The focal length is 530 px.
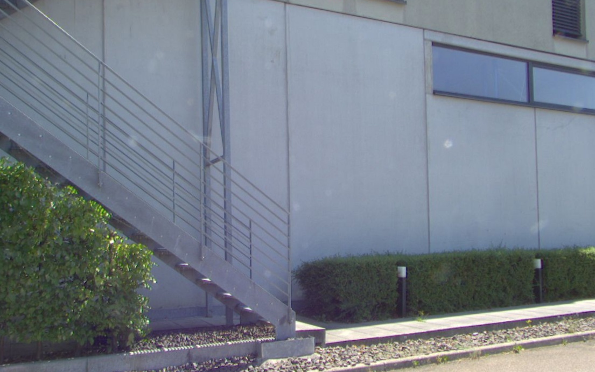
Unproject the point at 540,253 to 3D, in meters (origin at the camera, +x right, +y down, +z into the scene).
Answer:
(4.25, 1.17, 9.67)

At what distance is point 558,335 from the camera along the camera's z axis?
7408 mm

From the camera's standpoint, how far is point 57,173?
15.5 ft

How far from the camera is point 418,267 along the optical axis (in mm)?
8004

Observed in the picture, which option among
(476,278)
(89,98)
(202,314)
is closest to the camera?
(89,98)

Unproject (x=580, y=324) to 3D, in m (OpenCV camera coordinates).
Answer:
(3.90, 1.85, 7.58)

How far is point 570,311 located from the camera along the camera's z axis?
8.61 m

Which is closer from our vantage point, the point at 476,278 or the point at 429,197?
the point at 476,278

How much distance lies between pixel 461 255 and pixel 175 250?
5172mm

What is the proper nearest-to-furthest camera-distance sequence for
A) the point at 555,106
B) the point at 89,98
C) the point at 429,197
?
1. the point at 89,98
2. the point at 429,197
3. the point at 555,106

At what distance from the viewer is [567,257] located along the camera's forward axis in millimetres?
9582

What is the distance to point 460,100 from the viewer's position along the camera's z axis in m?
10.4

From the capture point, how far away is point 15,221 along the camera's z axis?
4.48 m

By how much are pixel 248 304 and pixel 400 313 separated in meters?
3.26

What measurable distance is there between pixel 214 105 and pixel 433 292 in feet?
13.9

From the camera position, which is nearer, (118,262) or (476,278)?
(118,262)

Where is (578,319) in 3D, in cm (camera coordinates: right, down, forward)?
(411, 190, 807)

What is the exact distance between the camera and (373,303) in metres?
7.58

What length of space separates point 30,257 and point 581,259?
9123 mm

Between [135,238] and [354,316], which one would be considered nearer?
[135,238]

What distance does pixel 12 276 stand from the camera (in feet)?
14.5

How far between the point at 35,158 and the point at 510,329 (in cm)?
633

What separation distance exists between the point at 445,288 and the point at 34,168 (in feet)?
19.8
